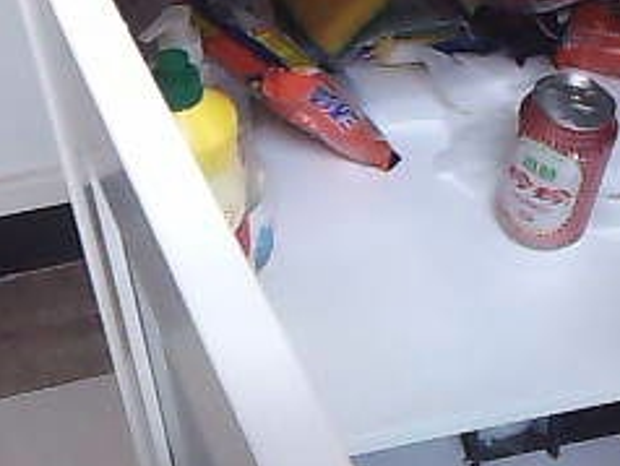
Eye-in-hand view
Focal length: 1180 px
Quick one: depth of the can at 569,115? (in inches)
29.3in

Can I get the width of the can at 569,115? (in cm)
5.8cm

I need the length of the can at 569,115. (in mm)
124mm

